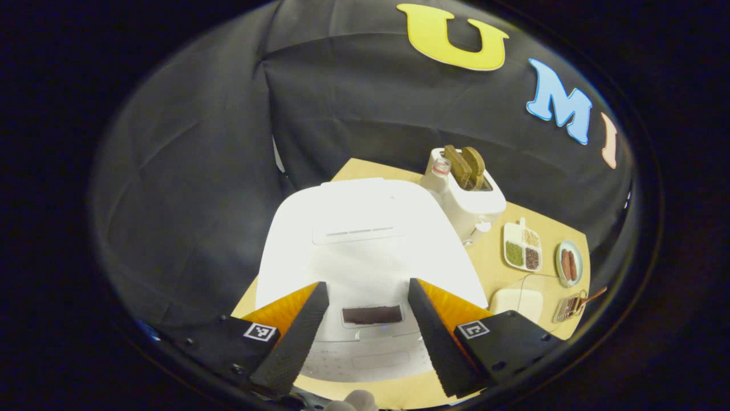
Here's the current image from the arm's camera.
From this vantage point, how far off is the spot at [275, 87]? Roughly is fine. Tell me briefly.
=> Approximately 0.52 m.
What's the camera's distance to the white toaster at [470, 200]? Roughly is fine. Tell me briefly.
=> 0.32 m from the camera.
depth from camera for the spot at [390, 242]
Roughly is fine. Tell me briefly.
=> It's about 0.21 m away.
